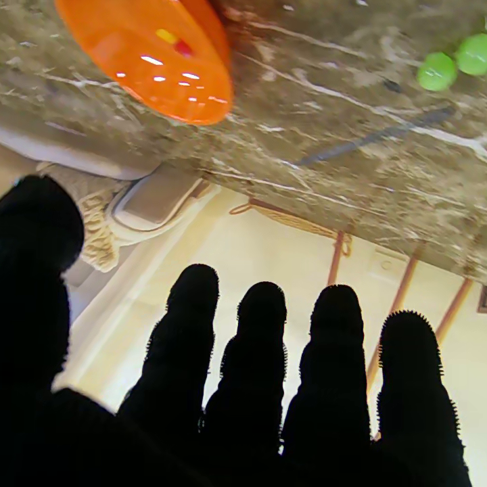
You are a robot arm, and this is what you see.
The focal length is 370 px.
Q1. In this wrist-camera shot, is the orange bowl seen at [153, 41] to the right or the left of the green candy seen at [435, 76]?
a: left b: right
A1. a: left

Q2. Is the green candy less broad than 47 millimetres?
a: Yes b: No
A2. a: Yes

